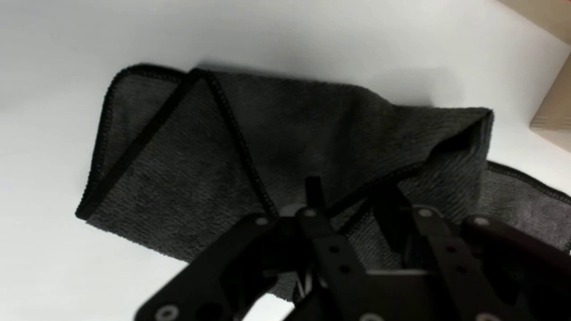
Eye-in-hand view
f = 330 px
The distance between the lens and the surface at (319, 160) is 181mm.
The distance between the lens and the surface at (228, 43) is 179mm.
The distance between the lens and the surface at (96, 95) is 176mm.
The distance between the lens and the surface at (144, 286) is 199mm.
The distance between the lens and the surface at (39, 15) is 166mm.
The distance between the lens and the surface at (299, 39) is 183mm.
